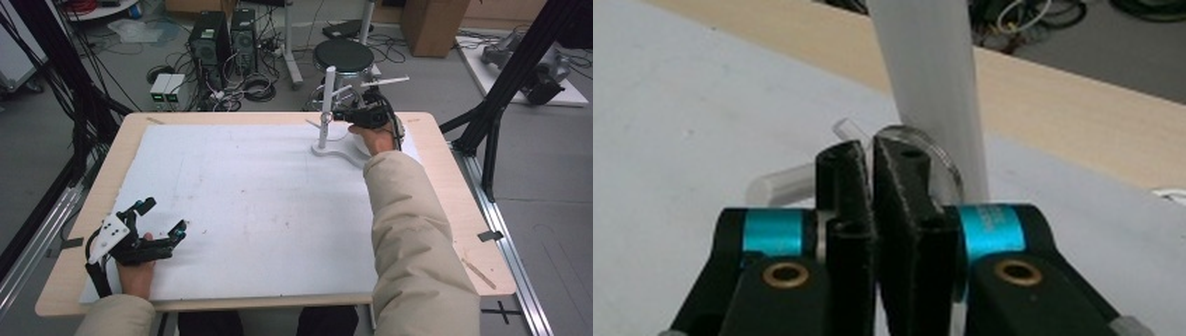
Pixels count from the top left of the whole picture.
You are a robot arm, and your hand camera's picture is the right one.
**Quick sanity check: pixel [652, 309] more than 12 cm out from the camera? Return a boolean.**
True

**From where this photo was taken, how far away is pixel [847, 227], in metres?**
0.084 m.

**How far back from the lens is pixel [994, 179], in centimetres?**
29.8 cm.

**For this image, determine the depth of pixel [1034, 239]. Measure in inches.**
3.4 in.

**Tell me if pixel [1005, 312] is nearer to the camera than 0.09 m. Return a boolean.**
True

